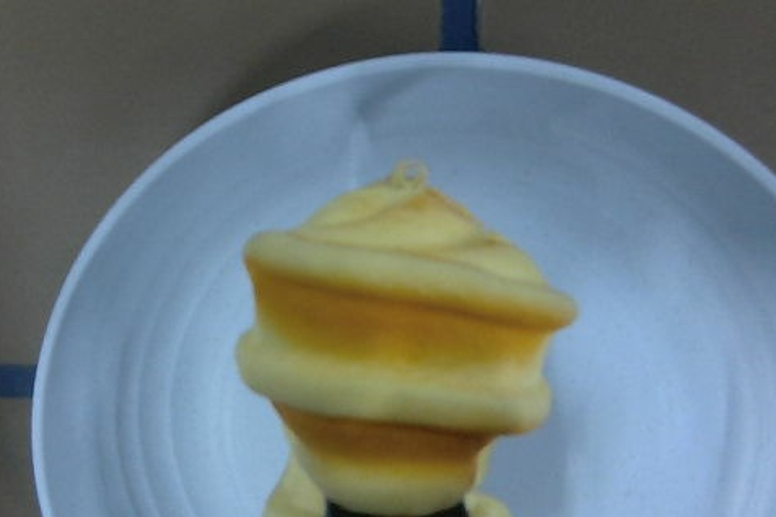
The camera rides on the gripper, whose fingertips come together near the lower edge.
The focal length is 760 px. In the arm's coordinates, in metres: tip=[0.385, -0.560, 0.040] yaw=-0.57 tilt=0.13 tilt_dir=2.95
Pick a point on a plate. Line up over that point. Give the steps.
Plate: pixel (690, 447)
Spot straight below the gripper: (385, 493)
Error right in the picture ≈ 0.076 m
Error up in the picture ≈ -0.008 m (measured in the arm's xy plane; from this camera angle, the point appears above the landing spot)
Picture right, in the arm's axes = (cos(yaw), sin(yaw)) = (cos(-0.57), sin(-0.57)) = (0.842, -0.540)
Picture up, in the arm's axes = (-sin(yaw), cos(yaw)) = (0.540, 0.842)
Move = error right * picture right + error up * picture up = 0.076 * (0.842, -0.540) + (-0.008) * (0.540, 0.842) = (0.060, -0.048) m
Goal = tip + move = (0.385, -0.560) + (0.060, -0.048) = (0.445, -0.608) m
Length of the move = sqrt(0.060^2 + (-0.048)^2) = 0.077 m
Already lined up (within 0.02 m)? 0.077 >= 0.02, so no
